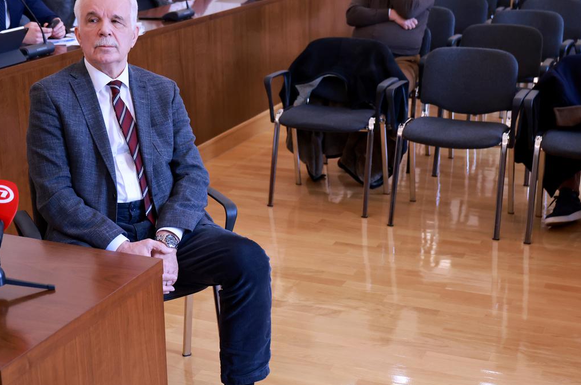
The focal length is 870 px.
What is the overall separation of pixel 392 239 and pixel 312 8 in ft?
10.1

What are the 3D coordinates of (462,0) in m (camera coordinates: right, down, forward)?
(1.21, -1.35, 6.19)

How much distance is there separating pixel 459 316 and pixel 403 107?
1559mm

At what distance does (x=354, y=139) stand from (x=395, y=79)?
0.43 meters

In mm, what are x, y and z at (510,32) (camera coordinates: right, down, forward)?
(1259, -917, 5044)

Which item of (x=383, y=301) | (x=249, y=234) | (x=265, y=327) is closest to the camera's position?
(x=265, y=327)

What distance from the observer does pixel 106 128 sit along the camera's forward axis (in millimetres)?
2459

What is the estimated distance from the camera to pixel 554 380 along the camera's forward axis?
9.45 feet

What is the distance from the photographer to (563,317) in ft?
10.9

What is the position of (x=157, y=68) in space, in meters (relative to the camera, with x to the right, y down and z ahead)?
(-0.72, -0.67, 4.68)

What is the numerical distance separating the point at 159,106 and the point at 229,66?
120 inches

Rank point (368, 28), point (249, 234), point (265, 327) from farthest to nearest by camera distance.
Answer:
point (368, 28), point (249, 234), point (265, 327)

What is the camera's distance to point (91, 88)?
8.00 ft

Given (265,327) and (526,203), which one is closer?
(265,327)

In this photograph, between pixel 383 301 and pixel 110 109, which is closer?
pixel 110 109

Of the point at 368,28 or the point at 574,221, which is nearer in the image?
the point at 574,221

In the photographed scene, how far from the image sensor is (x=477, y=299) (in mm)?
3495

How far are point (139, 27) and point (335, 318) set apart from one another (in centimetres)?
205

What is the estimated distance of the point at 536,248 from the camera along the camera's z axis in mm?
4027

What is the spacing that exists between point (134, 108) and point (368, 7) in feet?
10.9

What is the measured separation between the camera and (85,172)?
242 cm

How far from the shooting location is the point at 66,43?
411cm

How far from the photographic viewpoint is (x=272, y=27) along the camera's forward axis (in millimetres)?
6031
